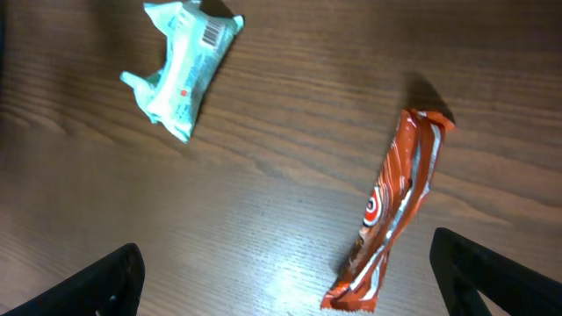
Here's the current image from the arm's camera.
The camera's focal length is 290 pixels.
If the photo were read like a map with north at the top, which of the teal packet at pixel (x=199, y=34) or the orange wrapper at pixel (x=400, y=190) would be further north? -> The teal packet
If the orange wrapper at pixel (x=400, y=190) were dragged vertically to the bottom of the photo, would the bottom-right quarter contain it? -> Yes
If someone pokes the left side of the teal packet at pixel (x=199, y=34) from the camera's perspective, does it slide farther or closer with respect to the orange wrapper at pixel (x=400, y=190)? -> Closer
